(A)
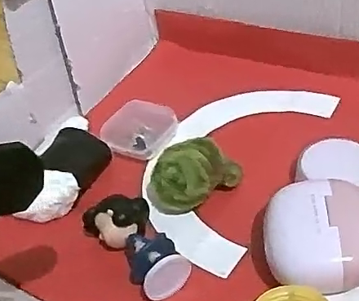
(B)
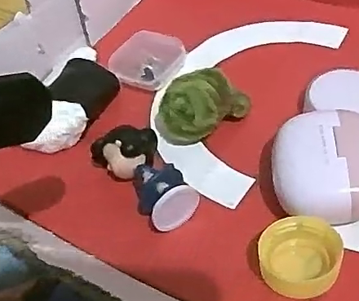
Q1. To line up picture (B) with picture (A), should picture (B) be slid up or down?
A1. down

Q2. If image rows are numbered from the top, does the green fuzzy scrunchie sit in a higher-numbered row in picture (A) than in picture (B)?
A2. yes

